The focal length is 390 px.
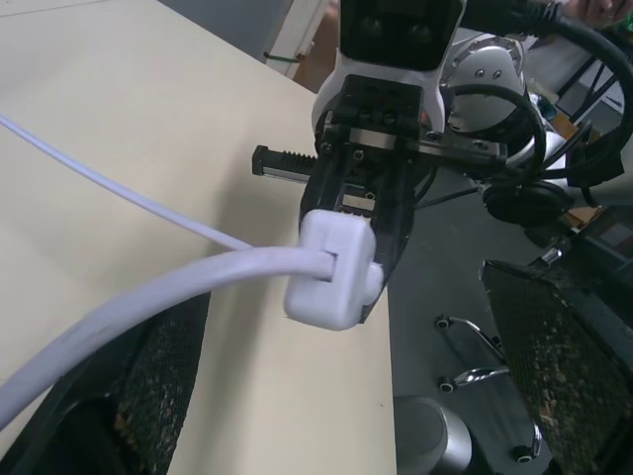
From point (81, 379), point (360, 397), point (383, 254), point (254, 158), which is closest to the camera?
point (81, 379)

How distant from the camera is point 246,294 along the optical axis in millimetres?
266

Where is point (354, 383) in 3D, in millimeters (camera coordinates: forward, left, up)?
(264, -26, -98)

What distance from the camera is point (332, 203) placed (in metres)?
0.146

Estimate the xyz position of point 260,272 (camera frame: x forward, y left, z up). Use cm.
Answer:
(6.9, 1.0, -0.6)

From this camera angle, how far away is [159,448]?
0.067 m

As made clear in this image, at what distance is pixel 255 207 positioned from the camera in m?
0.344

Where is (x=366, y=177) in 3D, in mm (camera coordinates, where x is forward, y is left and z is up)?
(158, -20, 25)

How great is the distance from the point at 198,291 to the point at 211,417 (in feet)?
0.546

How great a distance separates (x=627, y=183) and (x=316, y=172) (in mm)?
248

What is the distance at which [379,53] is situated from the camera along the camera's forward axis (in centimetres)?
16.2

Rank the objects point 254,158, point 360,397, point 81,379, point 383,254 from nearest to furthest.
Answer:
point 81,379
point 383,254
point 254,158
point 360,397

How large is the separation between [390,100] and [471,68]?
109mm

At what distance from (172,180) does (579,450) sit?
305mm

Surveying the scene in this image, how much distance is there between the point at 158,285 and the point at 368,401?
0.756ft

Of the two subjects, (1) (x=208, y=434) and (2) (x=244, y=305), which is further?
(2) (x=244, y=305)

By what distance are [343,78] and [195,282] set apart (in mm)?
143

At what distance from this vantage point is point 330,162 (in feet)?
0.510

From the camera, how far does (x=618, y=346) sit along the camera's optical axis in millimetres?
60

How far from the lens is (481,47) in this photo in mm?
233

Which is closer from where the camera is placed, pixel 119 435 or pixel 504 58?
pixel 119 435

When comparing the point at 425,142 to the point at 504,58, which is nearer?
the point at 425,142

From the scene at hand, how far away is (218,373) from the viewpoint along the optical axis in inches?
8.65
